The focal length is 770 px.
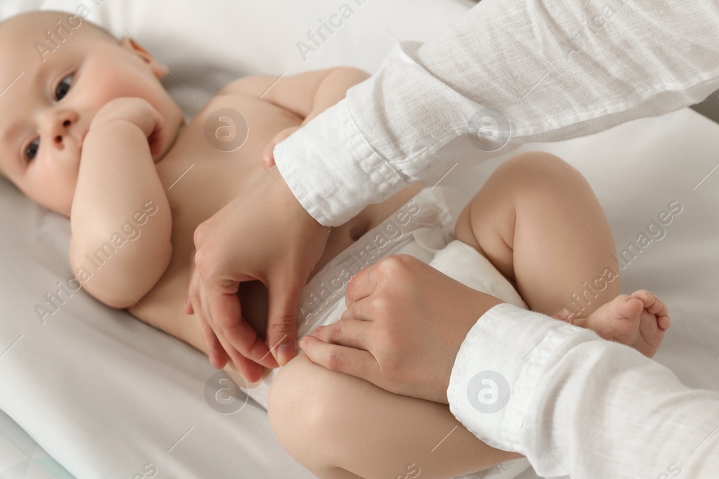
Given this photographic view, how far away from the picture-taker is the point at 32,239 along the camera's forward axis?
1.12m

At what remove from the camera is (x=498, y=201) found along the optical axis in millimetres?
920

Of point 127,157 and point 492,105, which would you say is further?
point 127,157

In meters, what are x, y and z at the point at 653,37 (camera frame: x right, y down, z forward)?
(0.28, -0.19, 0.73)

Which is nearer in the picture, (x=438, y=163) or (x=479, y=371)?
(x=479, y=371)

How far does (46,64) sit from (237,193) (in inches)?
14.4

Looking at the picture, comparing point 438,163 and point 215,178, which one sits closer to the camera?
point 438,163

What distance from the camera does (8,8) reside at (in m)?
1.42

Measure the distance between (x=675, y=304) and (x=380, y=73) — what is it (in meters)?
0.47

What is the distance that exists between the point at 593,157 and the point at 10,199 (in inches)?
34.1

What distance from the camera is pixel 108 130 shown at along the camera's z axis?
110 cm

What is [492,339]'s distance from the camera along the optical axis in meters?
0.67

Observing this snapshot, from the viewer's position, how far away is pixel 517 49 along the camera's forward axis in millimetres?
761

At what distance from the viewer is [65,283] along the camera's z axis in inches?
41.7

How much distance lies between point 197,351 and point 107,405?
6.8 inches

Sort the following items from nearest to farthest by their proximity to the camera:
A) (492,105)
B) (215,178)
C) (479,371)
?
(479,371) < (492,105) < (215,178)

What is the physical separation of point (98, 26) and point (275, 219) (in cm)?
67

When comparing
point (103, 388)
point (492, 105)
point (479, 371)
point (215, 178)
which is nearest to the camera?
point (479, 371)

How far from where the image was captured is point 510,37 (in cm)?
76

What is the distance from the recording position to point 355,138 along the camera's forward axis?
79cm

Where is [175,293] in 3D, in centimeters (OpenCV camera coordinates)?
(-25, 7, 106)

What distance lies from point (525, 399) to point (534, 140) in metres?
0.33

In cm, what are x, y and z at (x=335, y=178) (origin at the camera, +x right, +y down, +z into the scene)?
(-3, -6, 82)
